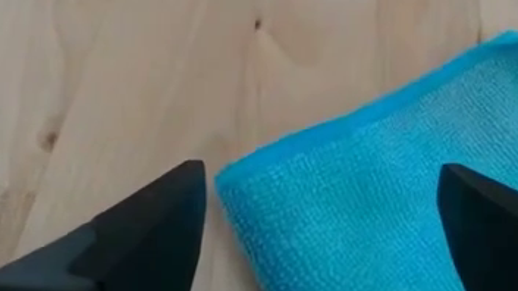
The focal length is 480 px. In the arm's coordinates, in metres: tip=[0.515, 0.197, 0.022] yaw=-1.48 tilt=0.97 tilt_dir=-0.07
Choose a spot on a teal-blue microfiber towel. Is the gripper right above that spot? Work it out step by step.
Teal-blue microfiber towel: at (329, 194)
Spot straight below the gripper: (299, 230)
Error right in the picture ≈ 0.009 m
Error up in the picture ≈ 0.011 m
Picture right, in the arm's axes = (cos(yaw), sin(yaw)) = (cos(-1.48), sin(-1.48)) = (0.091, -0.996)
Picture up, in the arm's axes = (-sin(yaw), cos(yaw)) = (0.996, 0.091)
Move = error right × picture right + error up × picture up = 0.009 × (0.091, -0.996) + 0.011 × (0.996, 0.091) = (0.012, -0.008) m
New position = tip + move = (0.515, 0.197) + (0.012, -0.008) = (0.527, 0.189) m
Distance to move = √(0.012² + (-0.008)²) = 0.014 m
Lined up (within 0.02 m)? 0.014 < 0.02, so yes
